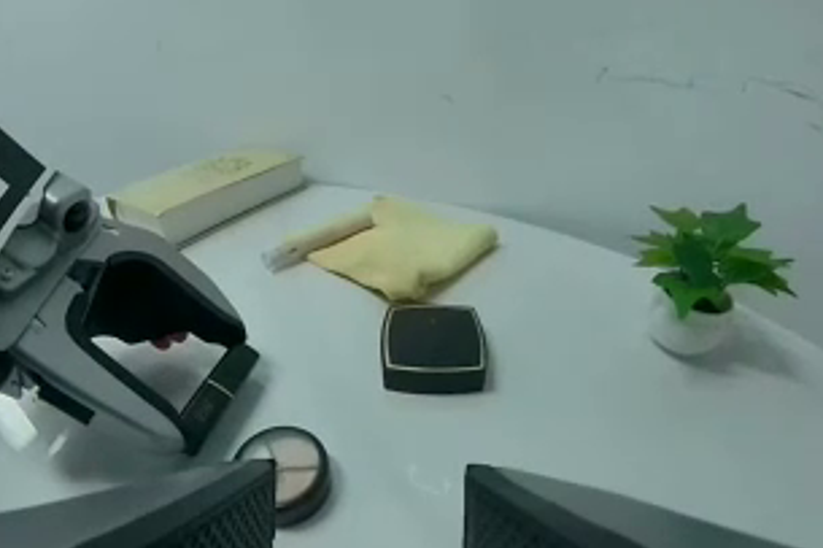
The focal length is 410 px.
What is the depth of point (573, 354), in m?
0.268
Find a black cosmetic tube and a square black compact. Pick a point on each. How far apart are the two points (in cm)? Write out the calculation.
Black cosmetic tube: at (219, 390), depth ≈ 21.8 cm
Square black compact: at (433, 349), depth ≈ 25.4 cm
Offset in the image plane ≈ 12.6 cm
Depth offset = 25.4 − 21.8 = 3.6 cm
Straight-line distance = √(offset in the image plane² + depth offset²) = √(12.6² + 3.6²) = 13.1 cm
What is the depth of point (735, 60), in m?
0.269
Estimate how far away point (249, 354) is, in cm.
24.6
